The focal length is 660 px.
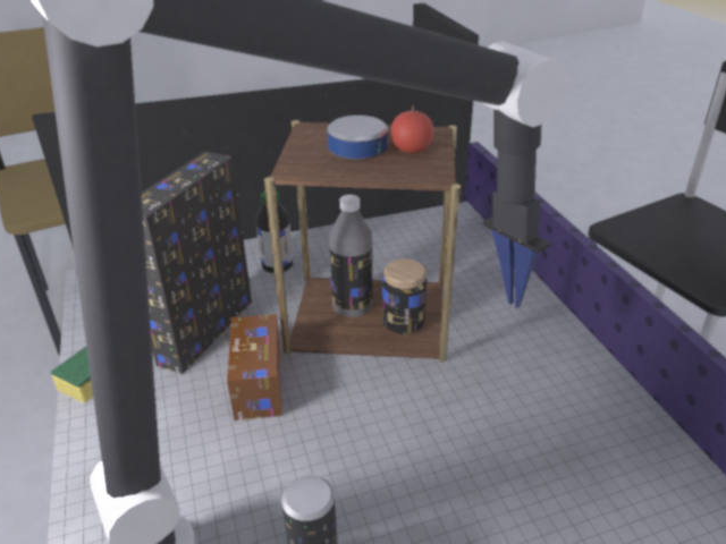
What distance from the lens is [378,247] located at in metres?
1.29

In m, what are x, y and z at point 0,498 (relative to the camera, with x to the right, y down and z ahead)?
(-0.874, 0.547, 1.629)

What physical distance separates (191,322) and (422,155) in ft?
1.38

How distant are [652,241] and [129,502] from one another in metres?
1.46

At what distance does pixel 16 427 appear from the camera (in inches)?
71.37

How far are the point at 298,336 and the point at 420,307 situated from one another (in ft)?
0.66

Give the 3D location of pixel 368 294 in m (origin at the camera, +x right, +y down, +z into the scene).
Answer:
(0.009, 0.037, 1.088)

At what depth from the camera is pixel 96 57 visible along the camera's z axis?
1.437 feet

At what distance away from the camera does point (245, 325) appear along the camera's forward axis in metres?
0.97

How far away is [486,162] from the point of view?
131.3 centimetres

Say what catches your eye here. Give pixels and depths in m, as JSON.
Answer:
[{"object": "box", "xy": [194, 258], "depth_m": 0.962}, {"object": "can", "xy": [357, 137], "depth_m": 0.893}, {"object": "jar", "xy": [404, 296], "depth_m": 1.009}, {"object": "bottle", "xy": [266, 236], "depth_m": 1.175}]

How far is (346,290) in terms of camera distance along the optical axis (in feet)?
3.51

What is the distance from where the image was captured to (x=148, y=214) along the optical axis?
2.792 ft

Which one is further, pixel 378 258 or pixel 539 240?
pixel 378 258

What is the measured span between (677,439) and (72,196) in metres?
0.80

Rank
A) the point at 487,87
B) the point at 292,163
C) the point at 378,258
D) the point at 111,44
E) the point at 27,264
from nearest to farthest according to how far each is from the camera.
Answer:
1. the point at 111,44
2. the point at 487,87
3. the point at 292,163
4. the point at 378,258
5. the point at 27,264

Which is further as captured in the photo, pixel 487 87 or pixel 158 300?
pixel 158 300

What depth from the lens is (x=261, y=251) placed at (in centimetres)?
120.4
